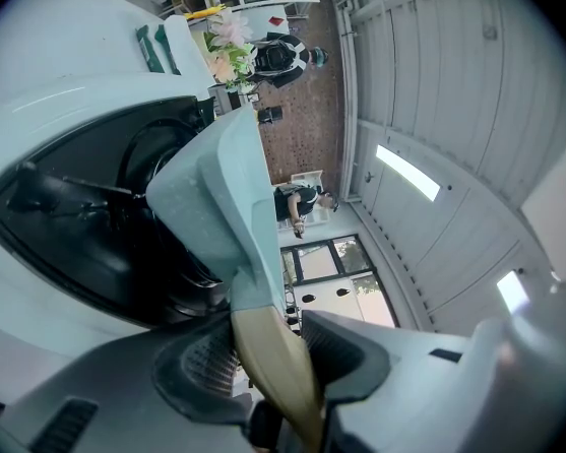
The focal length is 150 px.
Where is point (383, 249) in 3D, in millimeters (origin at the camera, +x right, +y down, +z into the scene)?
(1989, 429, 2750)

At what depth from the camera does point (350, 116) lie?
2535 mm

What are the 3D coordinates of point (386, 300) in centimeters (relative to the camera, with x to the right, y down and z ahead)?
(198.1, 135.8, 244.8)

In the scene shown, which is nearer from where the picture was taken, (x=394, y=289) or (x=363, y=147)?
(x=394, y=289)

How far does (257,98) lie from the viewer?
2.336 metres

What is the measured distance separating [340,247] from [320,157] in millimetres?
2070

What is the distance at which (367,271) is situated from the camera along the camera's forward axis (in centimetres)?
285.4

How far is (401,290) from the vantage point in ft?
7.424

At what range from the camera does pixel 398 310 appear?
216.6 centimetres

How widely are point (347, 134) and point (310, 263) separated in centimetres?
283.7

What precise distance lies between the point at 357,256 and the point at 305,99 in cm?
333.8

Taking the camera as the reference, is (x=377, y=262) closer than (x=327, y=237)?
Yes

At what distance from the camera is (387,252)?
2695 millimetres

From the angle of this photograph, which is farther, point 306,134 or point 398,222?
point 306,134

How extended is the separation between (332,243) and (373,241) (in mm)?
892

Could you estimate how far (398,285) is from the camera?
2341 mm

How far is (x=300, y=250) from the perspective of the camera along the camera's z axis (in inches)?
136.74
